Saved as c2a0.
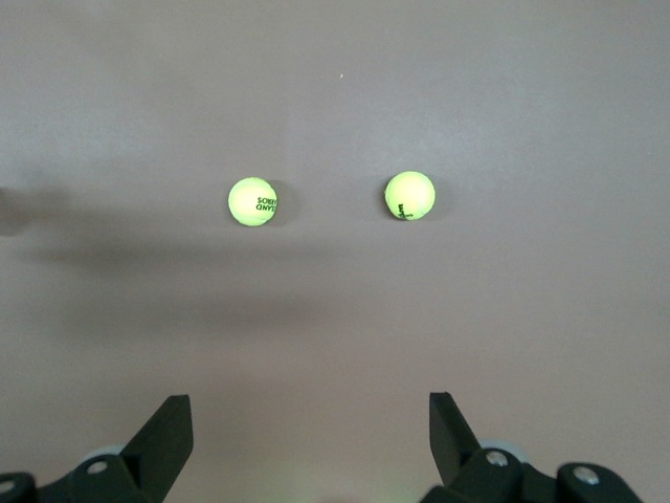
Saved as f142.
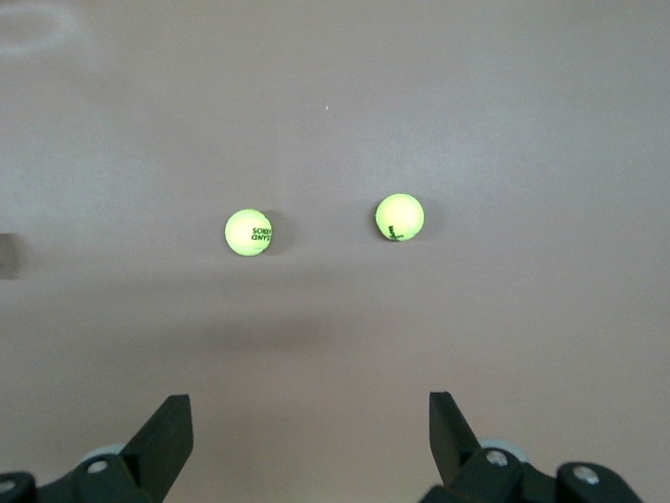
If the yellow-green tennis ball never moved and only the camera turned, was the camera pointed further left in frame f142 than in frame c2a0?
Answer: Yes
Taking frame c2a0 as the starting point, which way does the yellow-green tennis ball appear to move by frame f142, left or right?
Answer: Right
